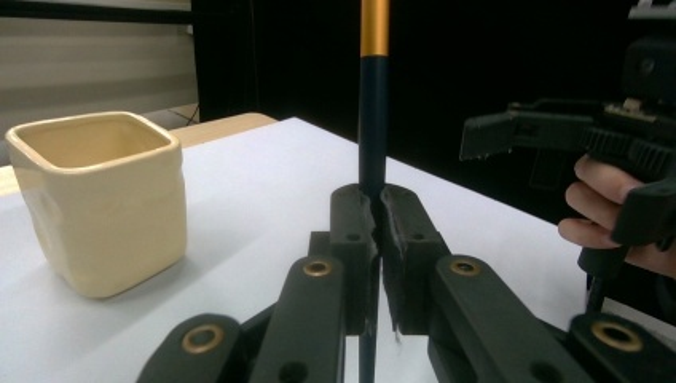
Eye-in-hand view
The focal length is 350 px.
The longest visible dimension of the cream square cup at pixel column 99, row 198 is 5.3 inches.
